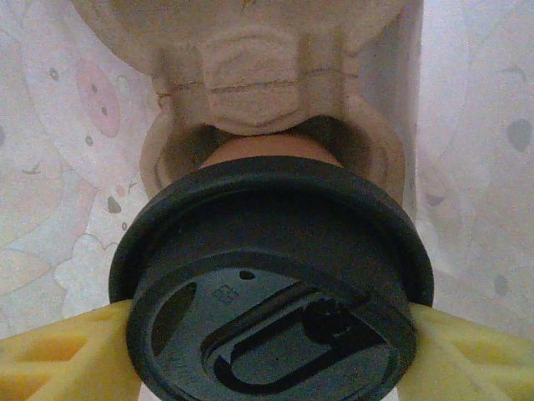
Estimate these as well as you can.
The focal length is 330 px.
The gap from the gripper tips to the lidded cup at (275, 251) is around 1.5 in.
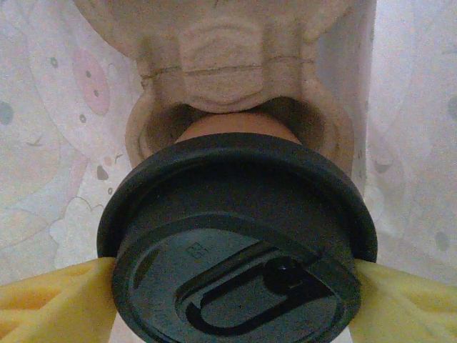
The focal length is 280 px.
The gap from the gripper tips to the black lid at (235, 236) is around 1.2 in.
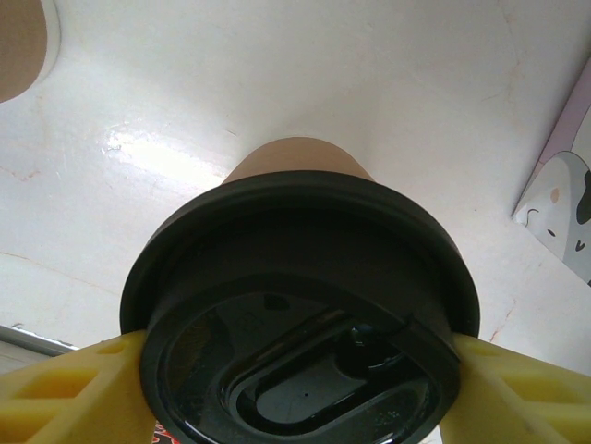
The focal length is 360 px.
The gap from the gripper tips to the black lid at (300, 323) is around 1.1 in.
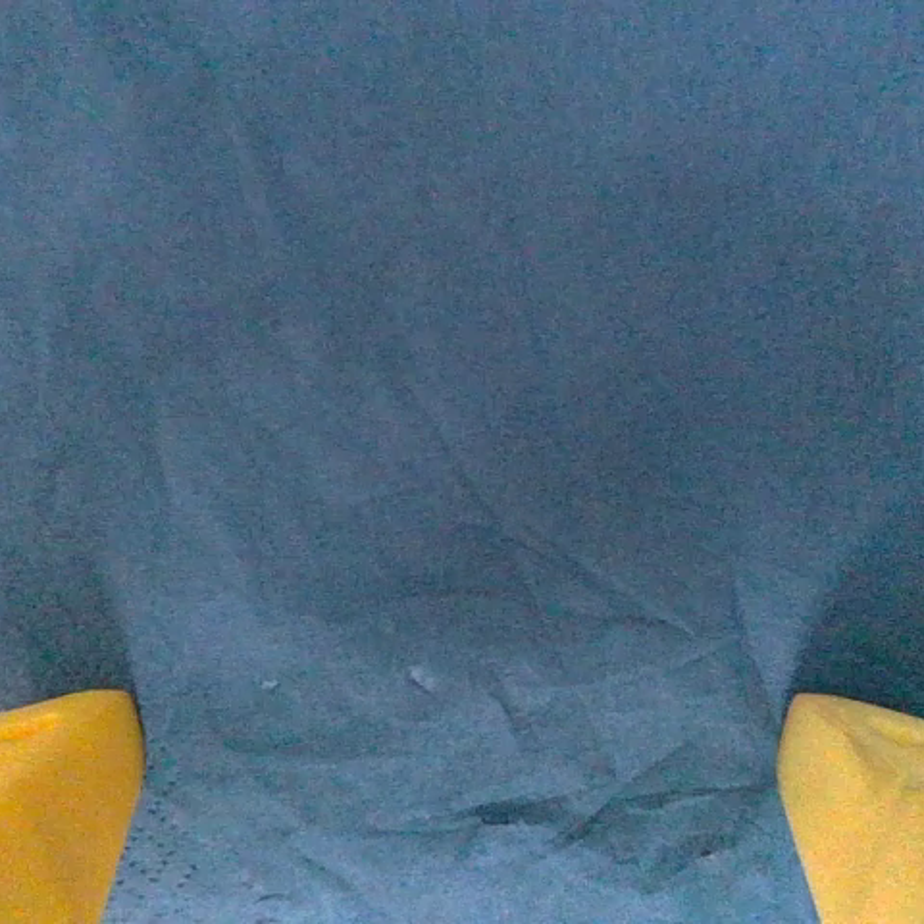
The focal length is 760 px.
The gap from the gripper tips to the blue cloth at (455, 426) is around 1.5 in.
